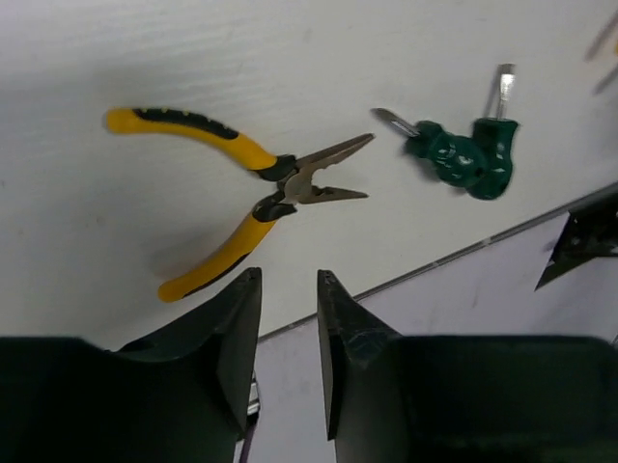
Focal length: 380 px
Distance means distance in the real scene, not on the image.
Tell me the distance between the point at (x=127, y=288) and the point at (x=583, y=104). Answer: roughly 0.402 meters
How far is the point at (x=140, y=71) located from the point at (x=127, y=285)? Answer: roughly 0.118 meters
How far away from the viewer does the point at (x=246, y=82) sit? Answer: roughly 0.193 meters
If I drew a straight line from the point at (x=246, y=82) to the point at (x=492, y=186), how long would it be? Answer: roughly 0.199 meters
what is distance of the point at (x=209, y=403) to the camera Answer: roughly 0.070 meters
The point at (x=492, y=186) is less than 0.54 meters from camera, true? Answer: yes
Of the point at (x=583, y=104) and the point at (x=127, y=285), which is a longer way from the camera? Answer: the point at (x=583, y=104)
